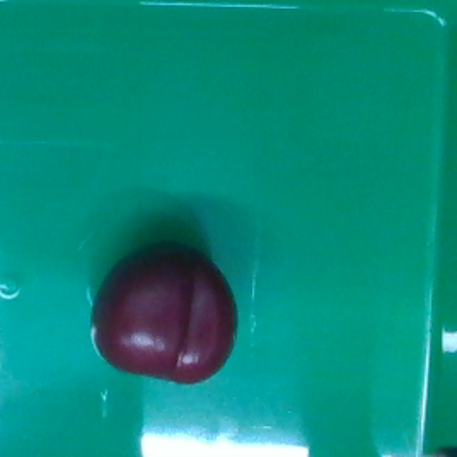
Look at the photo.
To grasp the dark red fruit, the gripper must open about 5 cm.
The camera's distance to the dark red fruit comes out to 38 cm.
